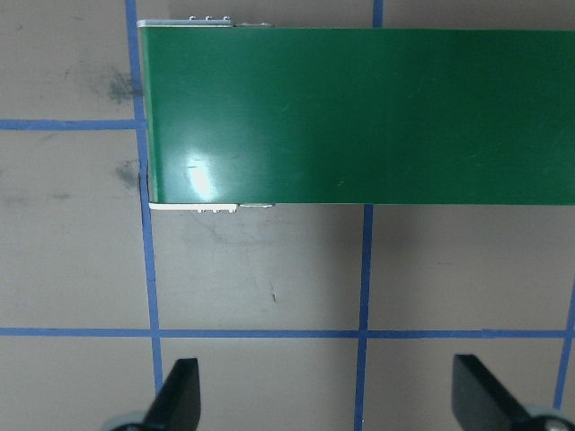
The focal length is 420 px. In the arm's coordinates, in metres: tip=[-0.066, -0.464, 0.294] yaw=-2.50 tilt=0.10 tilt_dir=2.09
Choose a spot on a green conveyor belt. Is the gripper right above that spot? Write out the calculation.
Green conveyor belt: pixel (359, 117)
Where the gripper would land: (304, 212)
Gap right in the picture ≈ 0.047 m
Gap up in the picture ≈ 0.100 m
Picture right, in the arm's axes = (cos(yaw), sin(yaw)) = (cos(-2.50), sin(-2.50)) = (-0.801, -0.598)
Picture up, in the arm's axes = (-sin(yaw), cos(yaw)) = (0.598, -0.801)
Move = gap right × picture right + gap up × picture up = 0.047 × (-0.801, -0.598) + 0.100 × (0.598, -0.801) = (0.022, -0.108) m
Goal = tip + move = (-0.066, -0.464) + (0.022, -0.108) = (-0.044, -0.572) m
Distance to move = √(0.022² + (-0.108)²) = 0.110 m
Lined up (within 0.02 m)? 0.110 ≥ 0.02, so no
